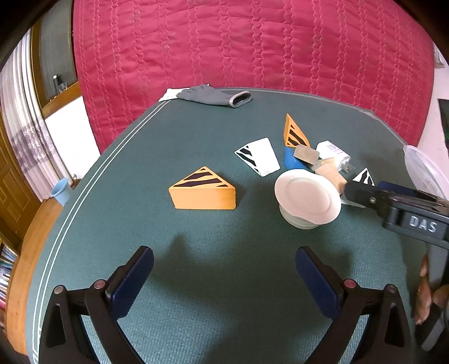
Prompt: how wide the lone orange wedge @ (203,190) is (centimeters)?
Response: 3.9 cm

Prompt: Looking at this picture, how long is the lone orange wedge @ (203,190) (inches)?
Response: 2.2 in

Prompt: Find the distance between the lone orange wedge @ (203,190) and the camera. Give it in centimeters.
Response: 14.4 cm

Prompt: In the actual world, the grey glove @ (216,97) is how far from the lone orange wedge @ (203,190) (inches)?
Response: 12.2 in

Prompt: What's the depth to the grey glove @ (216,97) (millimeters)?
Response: 354 mm

